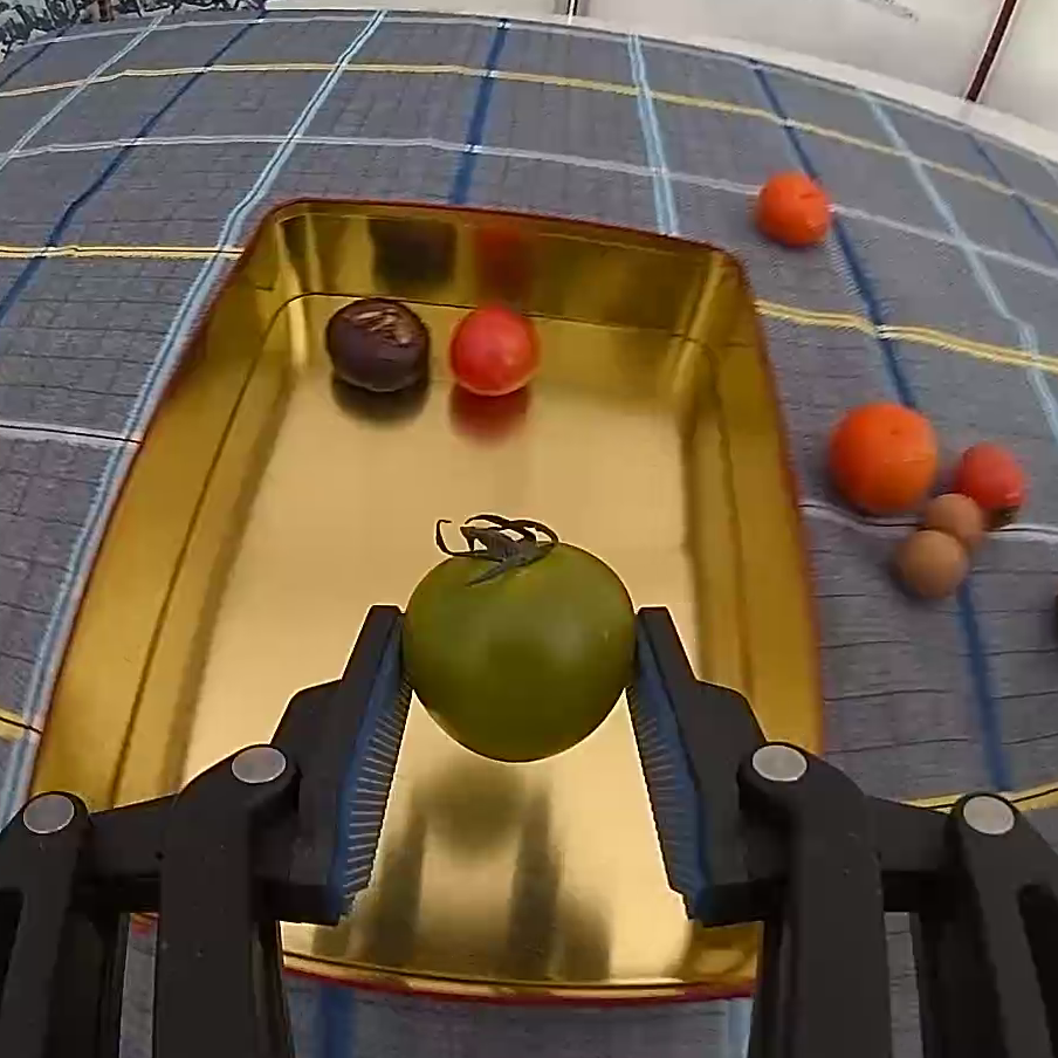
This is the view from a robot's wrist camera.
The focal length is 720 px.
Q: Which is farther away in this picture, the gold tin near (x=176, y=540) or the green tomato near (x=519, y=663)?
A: The gold tin.
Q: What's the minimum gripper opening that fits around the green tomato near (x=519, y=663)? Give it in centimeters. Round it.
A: 4 centimeters.
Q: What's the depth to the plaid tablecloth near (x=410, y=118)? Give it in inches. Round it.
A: 15 inches.
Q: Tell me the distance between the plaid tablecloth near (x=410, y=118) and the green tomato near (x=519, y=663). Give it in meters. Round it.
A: 0.37 meters.
